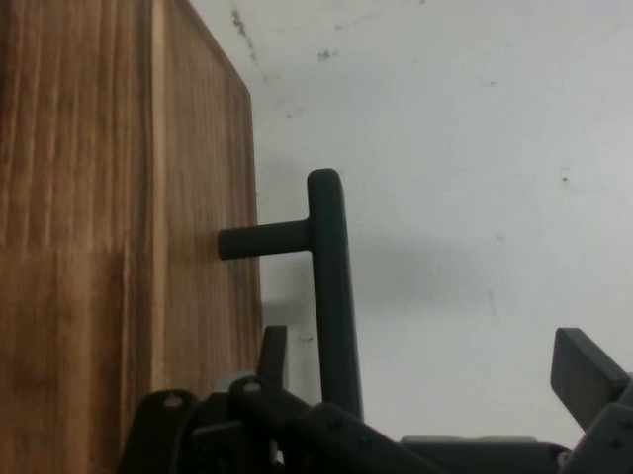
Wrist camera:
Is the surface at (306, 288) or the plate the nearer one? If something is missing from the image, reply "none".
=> none
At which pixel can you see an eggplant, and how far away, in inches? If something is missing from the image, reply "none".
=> none
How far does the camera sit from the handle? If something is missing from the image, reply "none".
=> 9.4 inches
